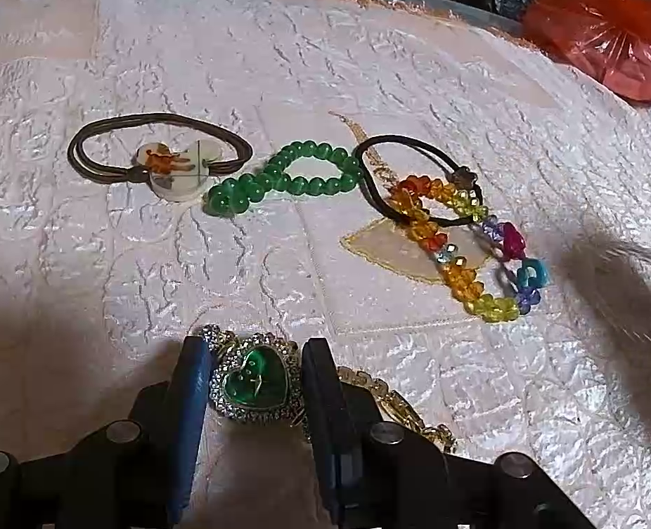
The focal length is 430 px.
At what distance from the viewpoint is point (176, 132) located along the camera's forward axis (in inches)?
7.27

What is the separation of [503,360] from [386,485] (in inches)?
3.86

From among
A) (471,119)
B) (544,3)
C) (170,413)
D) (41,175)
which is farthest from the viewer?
(544,3)

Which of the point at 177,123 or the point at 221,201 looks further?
the point at 177,123

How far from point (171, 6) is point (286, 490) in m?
0.332

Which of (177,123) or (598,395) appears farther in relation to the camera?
(177,123)

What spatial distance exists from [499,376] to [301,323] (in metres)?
0.077

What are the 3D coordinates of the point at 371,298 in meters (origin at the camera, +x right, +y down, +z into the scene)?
(0.017, 0.012, 0.155)

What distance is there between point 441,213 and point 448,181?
0.026m

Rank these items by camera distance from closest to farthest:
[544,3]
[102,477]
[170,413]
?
[102,477]
[170,413]
[544,3]

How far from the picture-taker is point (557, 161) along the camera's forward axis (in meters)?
0.264

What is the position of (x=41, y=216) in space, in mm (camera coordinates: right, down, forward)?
(-107, -17, 138)

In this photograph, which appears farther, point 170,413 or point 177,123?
point 177,123

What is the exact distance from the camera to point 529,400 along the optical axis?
14.4 centimetres

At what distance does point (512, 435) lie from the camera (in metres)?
0.134

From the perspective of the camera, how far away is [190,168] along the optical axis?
17.1 cm

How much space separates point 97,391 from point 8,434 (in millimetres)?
31

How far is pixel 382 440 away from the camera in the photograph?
0.080m

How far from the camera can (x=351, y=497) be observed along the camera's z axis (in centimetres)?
7.1

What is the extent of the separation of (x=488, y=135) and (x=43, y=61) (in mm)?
284

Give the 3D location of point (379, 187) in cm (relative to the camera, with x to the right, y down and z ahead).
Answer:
(2.5, -3.4, 19.4)

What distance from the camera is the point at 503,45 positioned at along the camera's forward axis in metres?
0.399

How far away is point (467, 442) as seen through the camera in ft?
0.424
